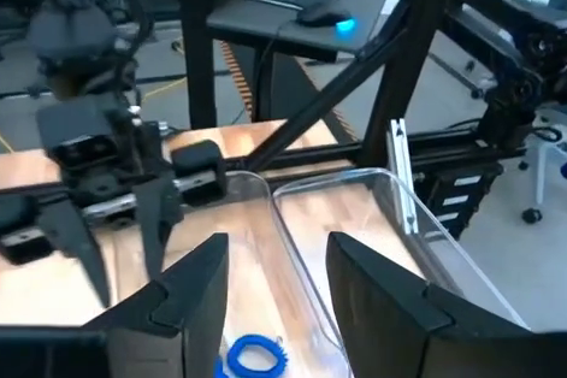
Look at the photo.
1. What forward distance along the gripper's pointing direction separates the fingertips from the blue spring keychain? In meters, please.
The forward offset of the blue spring keychain from the gripper's fingertips along the gripper's axis is 0.188m.
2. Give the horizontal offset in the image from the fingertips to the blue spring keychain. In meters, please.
The lateral offset of the blue spring keychain from the gripper fingertips is 0.002m to the left.
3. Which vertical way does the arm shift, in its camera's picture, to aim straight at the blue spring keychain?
To be aimed dead at the blue spring keychain, I should move in my camera view down.
